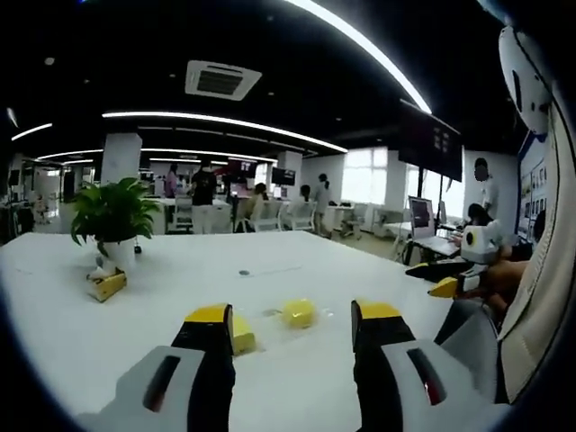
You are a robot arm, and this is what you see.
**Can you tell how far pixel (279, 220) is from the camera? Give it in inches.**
Its depth is about 122.6 in.

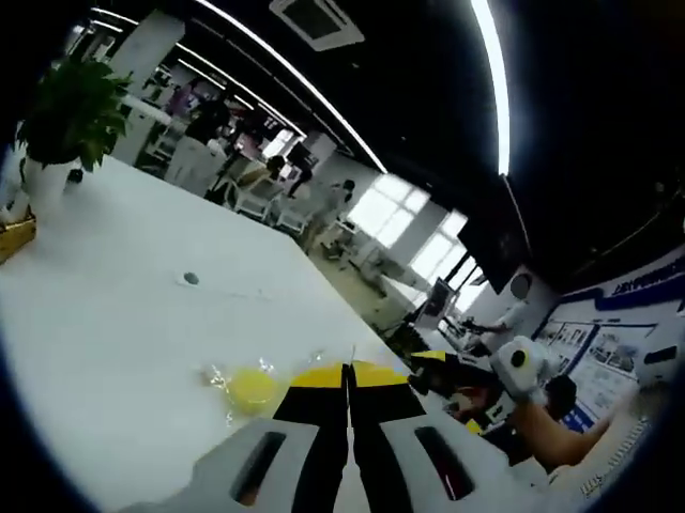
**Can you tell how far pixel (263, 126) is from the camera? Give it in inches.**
Its depth is about 110.8 in.

